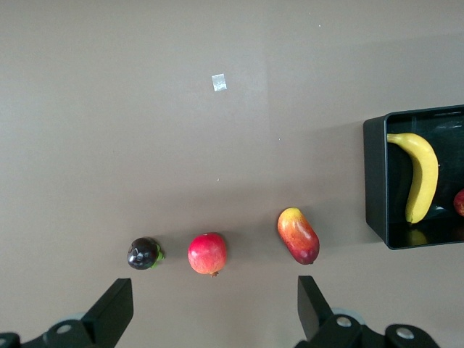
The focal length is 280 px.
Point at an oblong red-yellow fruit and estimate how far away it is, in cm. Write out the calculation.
Position in the image: (297, 235)
Edge pixels: (282, 211), (314, 259)
Span in pixels = sqrt((314 - 282)**2 + (259 - 211)**2) = 58 px
Real span ~ 11.4 cm
Distance from the camera = focal length * real span / span in pixels = 280 * 11.4 / 58 = 55.0 cm
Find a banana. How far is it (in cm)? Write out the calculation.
Position in the image: (420, 175)
Edge pixels: (408, 132), (427, 213)
Span in pixels = sqrt((427 - 408)**2 + (213 - 132)**2) = 83 px
Real span ~ 16.6 cm
Distance from the camera = focal length * real span / span in pixels = 280 * 16.6 / 83 = 56.0 cm
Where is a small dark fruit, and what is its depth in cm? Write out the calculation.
Position in the image: (143, 254)
Edge pixels: (127, 261), (159, 245)
Span in pixels = sqrt((159 - 127)**2 + (261 - 245)**2) = 36 px
Real span ~ 6.8 cm
Distance from the camera = focal length * real span / span in pixels = 280 * 6.8 / 36 = 52.9 cm
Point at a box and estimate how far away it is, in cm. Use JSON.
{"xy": [375, 182], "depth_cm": 52.5}
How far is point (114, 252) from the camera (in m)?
0.600
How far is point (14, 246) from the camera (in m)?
0.597
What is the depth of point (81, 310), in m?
0.623
